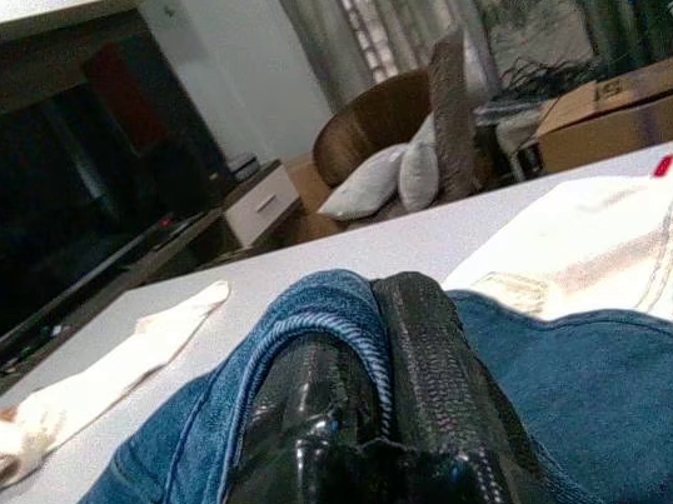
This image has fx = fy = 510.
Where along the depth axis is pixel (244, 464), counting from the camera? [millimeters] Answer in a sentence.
From the viewpoint of this photo, pixel (244, 464) is 61 millimeters away.
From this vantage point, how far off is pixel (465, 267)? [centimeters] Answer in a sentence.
In camera coordinates, pixel (465, 267) has a depth of 49.2 centimeters.
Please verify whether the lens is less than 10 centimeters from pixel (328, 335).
Yes.
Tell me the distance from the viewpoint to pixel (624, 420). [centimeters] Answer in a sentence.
Pixel (624, 420) lies at roughly 18.6 centimeters from the camera.
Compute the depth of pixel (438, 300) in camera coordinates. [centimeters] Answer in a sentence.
Pixel (438, 300) lies at roughly 8.1 centimeters from the camera.
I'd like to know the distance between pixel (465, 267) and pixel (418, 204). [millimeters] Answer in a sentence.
Going straight from pixel (465, 267) to pixel (418, 204) covers 982 millimeters.
